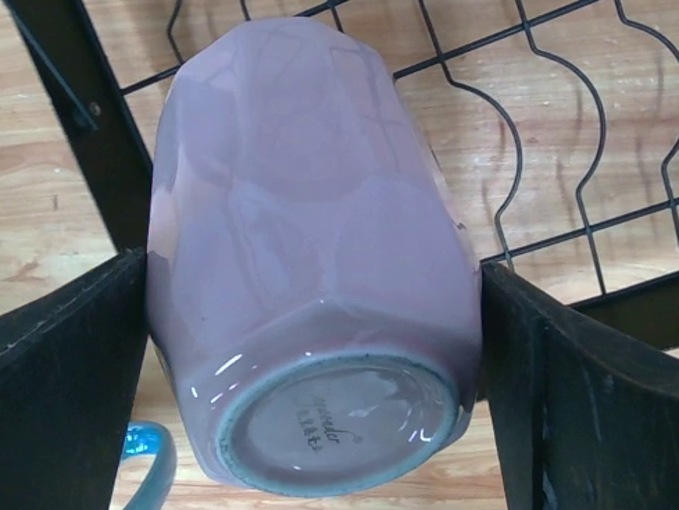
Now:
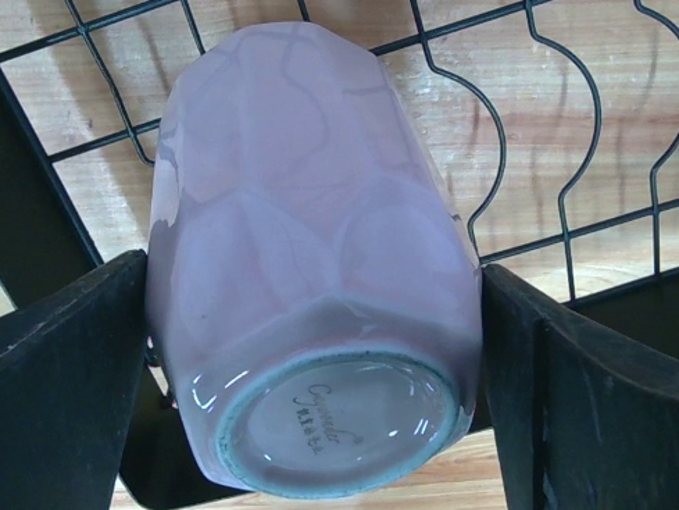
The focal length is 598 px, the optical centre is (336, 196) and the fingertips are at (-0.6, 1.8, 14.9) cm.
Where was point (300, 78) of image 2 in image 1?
[295, 68]
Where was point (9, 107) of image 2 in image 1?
[127, 125]
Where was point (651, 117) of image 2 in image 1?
[663, 117]
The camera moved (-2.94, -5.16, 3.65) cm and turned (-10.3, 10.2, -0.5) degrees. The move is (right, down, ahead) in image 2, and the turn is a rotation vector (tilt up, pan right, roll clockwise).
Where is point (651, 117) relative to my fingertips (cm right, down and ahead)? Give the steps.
Same point in image 1: (663, 117)
Lens distortion: small
Corrected for the turn = (663, 117) rotated by (10.3, -10.2, 0.5) degrees = (546, 17)
Disparity in x = 546 - 651 = -105 px
Pixels from centre = 546 - 336 = 210 px
Depth = (focal length * move right - pixels from centre * move ahead) / disparity = (598 * (-2.94) - 210 * 3.65) / (-105) = (-1758.12 - 766.5) / (-105) = -2524.62 / (-105) = 24.0 cm
Right of the camera = (x - centre x) * depth / focal length = (651 - 336) * 24.0 / 598 = 12.6 cm
Down from the camera = (y - centre y) * depth / focal length = (117 - 196) * 24.0 / 598 = -3.2 cm
From the fingertips = (right, down, depth) - fingertips = (12.6, -3.2, 24.0) - (-0.6, 1.8, 14.9) = (13.2, -5.0, 9.1) cm
Would closing now pinch that exact spot? no
